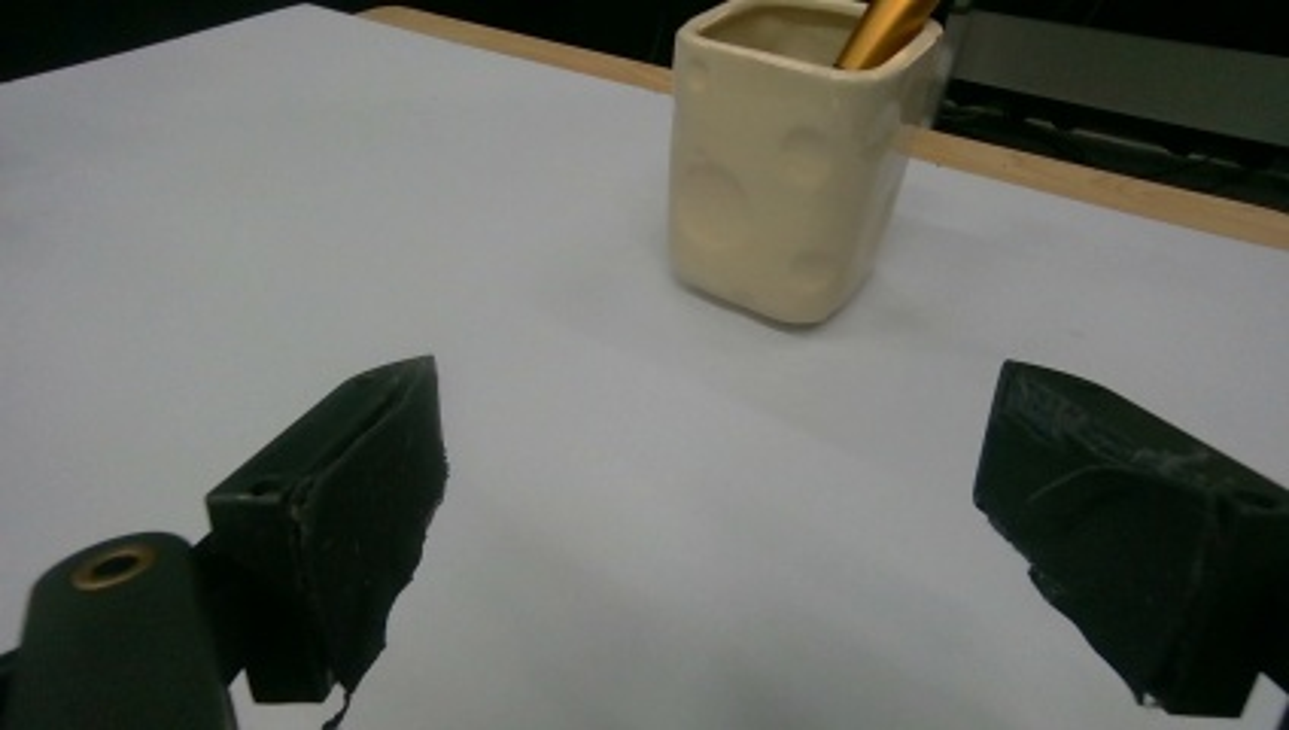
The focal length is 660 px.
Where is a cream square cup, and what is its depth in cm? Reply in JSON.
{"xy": [788, 126], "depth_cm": 22.0}
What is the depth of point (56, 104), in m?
0.45
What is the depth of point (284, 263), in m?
0.31
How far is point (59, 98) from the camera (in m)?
0.46
